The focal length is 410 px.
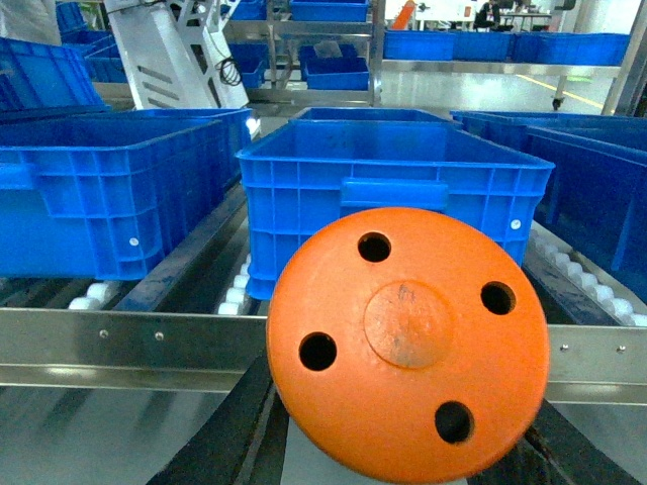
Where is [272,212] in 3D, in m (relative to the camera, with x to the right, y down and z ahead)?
(-0.061, -0.040, 0.420)

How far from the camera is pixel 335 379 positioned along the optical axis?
0.214 ft

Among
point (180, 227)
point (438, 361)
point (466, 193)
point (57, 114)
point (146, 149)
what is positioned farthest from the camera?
point (57, 114)

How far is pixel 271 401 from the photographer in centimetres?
7.2

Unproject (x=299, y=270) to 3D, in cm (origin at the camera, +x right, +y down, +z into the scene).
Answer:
(-0.5, 0.3, 6.9)

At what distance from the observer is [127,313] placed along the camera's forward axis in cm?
40.6

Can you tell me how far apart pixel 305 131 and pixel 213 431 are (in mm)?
778

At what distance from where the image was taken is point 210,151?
764 millimetres

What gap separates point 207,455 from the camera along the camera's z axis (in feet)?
0.21

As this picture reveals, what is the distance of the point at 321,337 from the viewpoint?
6.7 cm

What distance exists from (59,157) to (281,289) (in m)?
0.47

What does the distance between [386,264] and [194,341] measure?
0.39 meters

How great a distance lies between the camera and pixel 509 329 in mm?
66

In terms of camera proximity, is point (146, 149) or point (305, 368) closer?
point (305, 368)

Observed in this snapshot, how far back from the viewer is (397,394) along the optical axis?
64mm

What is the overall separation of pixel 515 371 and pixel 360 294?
0.03 metres

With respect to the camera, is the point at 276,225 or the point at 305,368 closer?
the point at 305,368

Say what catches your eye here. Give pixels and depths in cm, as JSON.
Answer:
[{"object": "orange cap", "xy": [409, 345], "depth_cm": 6.4}]
